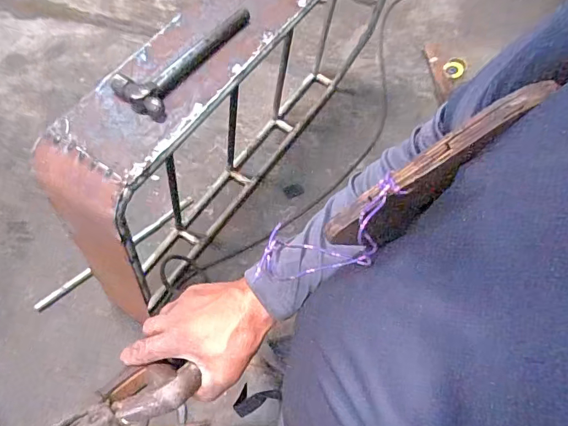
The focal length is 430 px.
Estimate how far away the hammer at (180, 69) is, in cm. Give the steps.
Edges: (112, 91), (250, 19)
True size parallel to the image plane ~ 29.9 cm
Size in the image = sqrt((250 - 112)**2 + (91 - 19)**2) = 156 px
Depth = focal length * true size / size in the image = 430 * 29.9 / 156 = 82.4 cm
